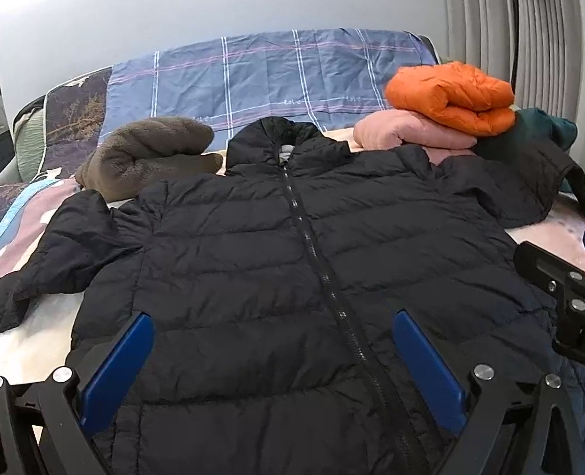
What is the true 3D distance from pixel <198, 207> to pixel <468, 181>?
Answer: 352 mm
Figure out whether pixel <251, 51> or pixel <456, 111> is nearer the camera.
Answer: Looks like pixel <456, 111>.
Tell me whether pixel <468, 181> is closer to the camera than pixel <191, 463>. Return a boolean.
Answer: false
Estimate depth: pixel <424, 92>.
Answer: 422 mm.
